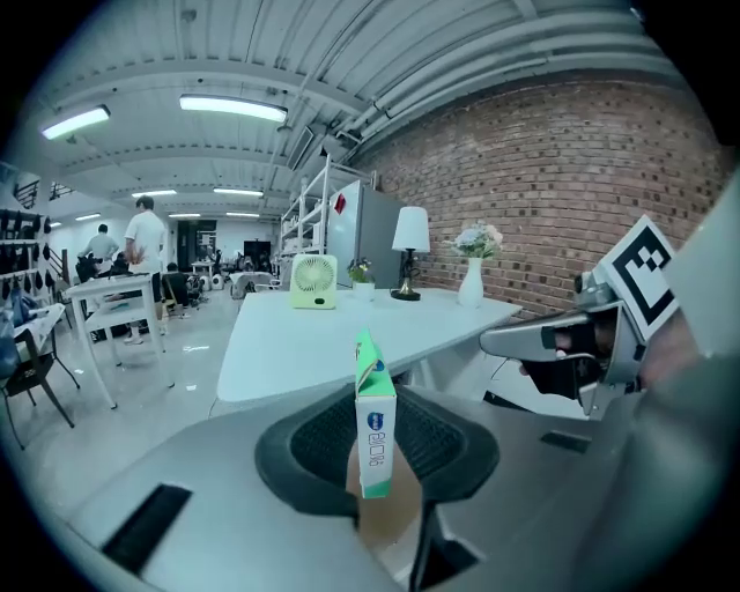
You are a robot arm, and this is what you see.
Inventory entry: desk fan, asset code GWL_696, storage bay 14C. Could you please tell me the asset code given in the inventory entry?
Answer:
GWL_696
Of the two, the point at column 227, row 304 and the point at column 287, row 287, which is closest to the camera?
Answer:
The point at column 287, row 287 is closer.
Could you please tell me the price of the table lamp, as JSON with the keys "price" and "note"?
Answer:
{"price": null, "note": "The price can't be told from the photo."}
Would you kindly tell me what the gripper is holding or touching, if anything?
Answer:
The gripper is holding a small white and green carton between its dark jaws.
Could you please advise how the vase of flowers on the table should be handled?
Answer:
Please grip the vase gently around its body and keep it upright so that it doesn't tip or break.
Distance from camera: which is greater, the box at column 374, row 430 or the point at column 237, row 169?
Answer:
The point at column 237, row 169 is farther.
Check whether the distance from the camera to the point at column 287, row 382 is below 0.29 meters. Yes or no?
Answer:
Yes.
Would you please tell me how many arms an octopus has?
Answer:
An octopus has eight arms.
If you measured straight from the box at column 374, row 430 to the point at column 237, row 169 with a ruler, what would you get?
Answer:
I get 5.03 meters.
